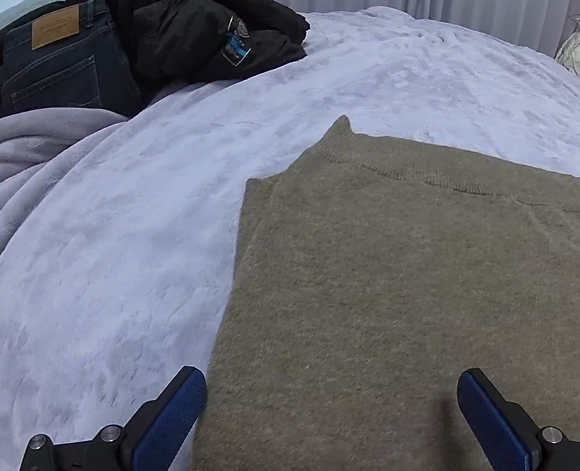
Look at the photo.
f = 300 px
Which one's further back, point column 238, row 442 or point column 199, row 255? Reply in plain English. Farther: point column 199, row 255
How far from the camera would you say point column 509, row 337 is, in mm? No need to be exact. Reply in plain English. 124 millimetres or so.
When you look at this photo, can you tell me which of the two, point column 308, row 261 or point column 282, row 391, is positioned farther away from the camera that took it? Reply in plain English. Point column 308, row 261 sits farther back.
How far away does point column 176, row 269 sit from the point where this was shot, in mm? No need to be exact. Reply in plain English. Depth: 191 millimetres.
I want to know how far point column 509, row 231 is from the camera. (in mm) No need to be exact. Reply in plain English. Approximately 182 millimetres.
